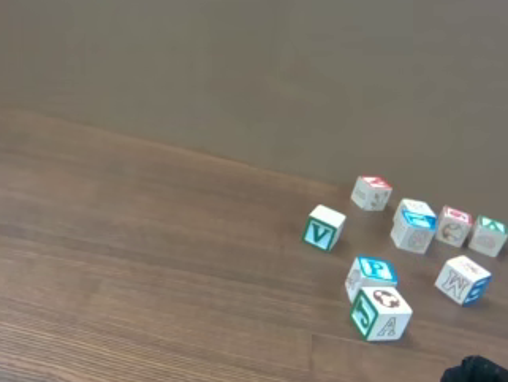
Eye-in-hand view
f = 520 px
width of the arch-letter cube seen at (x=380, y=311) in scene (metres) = 0.04
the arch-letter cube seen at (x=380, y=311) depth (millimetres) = 377
